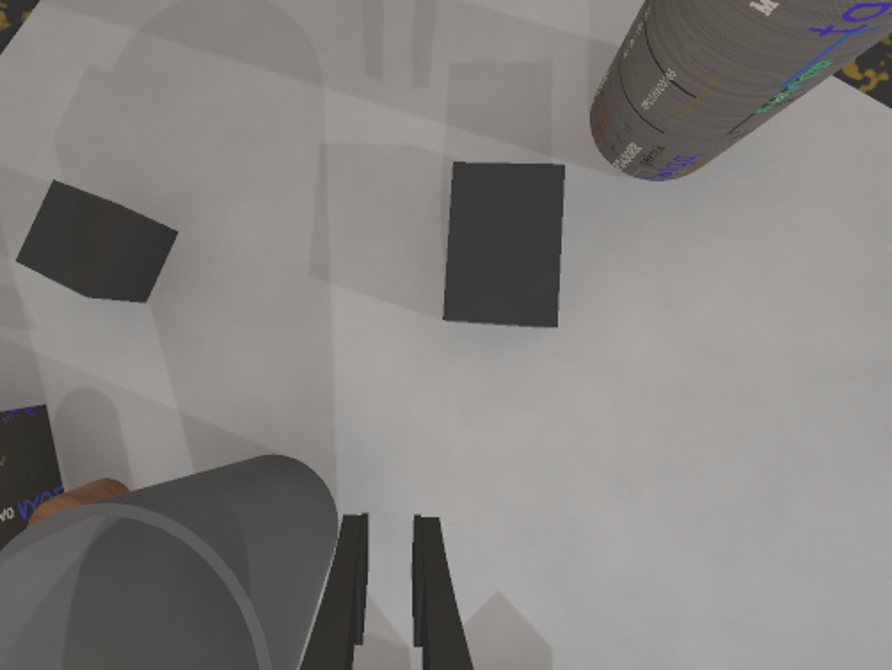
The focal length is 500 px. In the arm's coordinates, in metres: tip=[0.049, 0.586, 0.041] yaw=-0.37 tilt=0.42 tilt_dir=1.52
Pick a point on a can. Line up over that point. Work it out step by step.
Can: at (772, 2)
Where the gripper would land: (424, 450)
Error right in the image ≈ 0.077 m
Error up in the image ≈ 0.117 m
Image right, in the arm's axes = (cos(yaw), sin(yaw)) = (cos(-0.37), sin(-0.37)) = (0.932, -0.362)
Image up, in the arm's axes = (-sin(yaw), cos(yaw)) = (0.362, 0.932)
Move = error right × image right + error up × image up = 0.077 × (0.932, -0.362) + 0.117 × (0.362, 0.932) = (0.114, 0.081) m
Target = tip + move = (0.049, 0.586) + (0.114, 0.081) = (0.163, 0.667) m
Distance to move = √(0.114² + 0.081²) = 0.140 m
Lined up before the move (within 0.02 m)? 0.140 ≥ 0.02, so no
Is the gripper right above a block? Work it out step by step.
Block: at (505, 244)
Where the gripper would land: (424, 450)
Error right in the image ≈ 0.030 m
Error up in the image ≈ 0.083 m
Image right, in the arm's axes = (cos(yaw), sin(yaw)) = (cos(-0.37), sin(-0.37)) = (0.932, -0.362)
Image up, in the arm's axes = (-sin(yaw), cos(yaw)) = (0.362, 0.932)
Move = error right × image right + error up × image up = 0.030 × (0.932, -0.362) + 0.083 × (0.362, 0.932) = (0.058, 0.066) m
Target = tip + move = (0.049, 0.586) + (0.058, 0.066) = (0.107, 0.652) m
Distance to move = √(0.058² + 0.066²) = 0.088 m
Lined up (within 0.02 m)? 0.088 ≥ 0.02, so no
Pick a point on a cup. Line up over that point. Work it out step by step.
Cup: at (153, 601)
Where the gripper would land: (424, 450)
Error right in the image ≈ -0.092 m
Error up in the image ≈ -0.048 m
Image right, in the arm's axes = (cos(yaw), sin(yaw)) = (cos(-0.37), sin(-0.37)) = (0.932, -0.362)
Image up, in the arm's axes = (-sin(yaw), cos(yaw)) = (0.362, 0.932)
Move = error right × image right + error up × image up = -0.092 × (0.932, -0.362) + (-0.048) × (0.362, 0.932) = (-0.103, -0.011) m
Target = tip + move = (0.049, 0.586) + (-0.103, -0.011) = (-0.054, 0.575) m
Distance to move = √((-0.103)² + (-0.011)²) = 0.104 m
Lined up before the move (within 0.02 m)? 0.104 ≥ 0.02, so no
